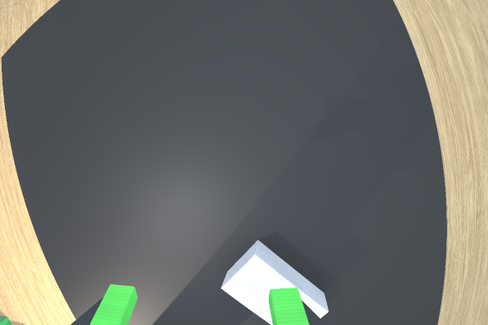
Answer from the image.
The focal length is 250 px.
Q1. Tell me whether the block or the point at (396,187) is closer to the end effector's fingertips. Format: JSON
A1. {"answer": "block"}

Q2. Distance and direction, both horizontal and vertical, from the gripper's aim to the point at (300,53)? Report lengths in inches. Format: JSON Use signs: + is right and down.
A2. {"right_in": 2.9, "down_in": -4.3}

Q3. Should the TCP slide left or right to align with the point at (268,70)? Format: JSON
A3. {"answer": "right"}

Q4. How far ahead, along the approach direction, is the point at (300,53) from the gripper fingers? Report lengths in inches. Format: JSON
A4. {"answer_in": 6.1}

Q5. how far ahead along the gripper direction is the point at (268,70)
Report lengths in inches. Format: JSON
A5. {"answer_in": 6.2}

